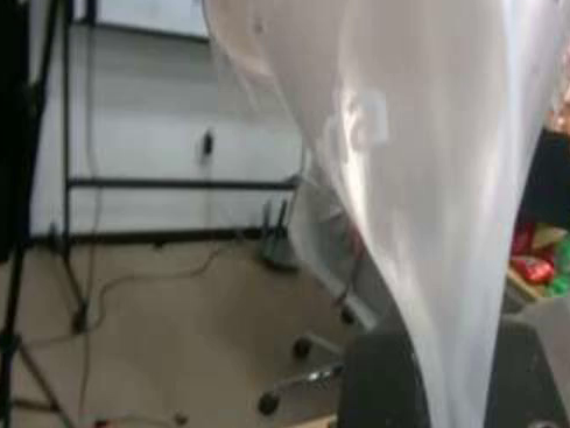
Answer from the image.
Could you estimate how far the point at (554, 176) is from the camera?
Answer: ~125.5 cm
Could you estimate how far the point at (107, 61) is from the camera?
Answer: ~248.6 cm
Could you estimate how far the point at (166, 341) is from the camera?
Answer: ~219.7 cm
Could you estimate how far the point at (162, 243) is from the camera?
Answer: ~279.6 cm
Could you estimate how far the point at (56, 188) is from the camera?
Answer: ~255.7 cm
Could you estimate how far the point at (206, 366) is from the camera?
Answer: ~212.0 cm
